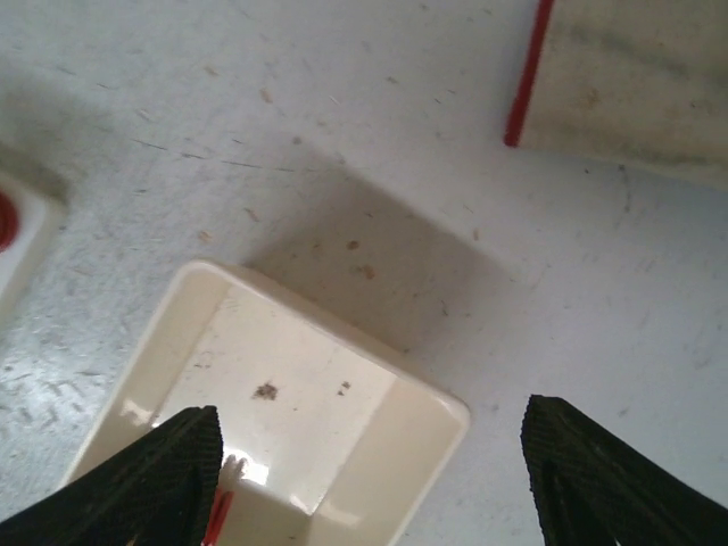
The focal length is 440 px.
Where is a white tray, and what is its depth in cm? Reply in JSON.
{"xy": [334, 461], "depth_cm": 21.8}
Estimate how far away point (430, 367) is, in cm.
21.8
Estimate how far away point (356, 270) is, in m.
0.209
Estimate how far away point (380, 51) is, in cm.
20.2
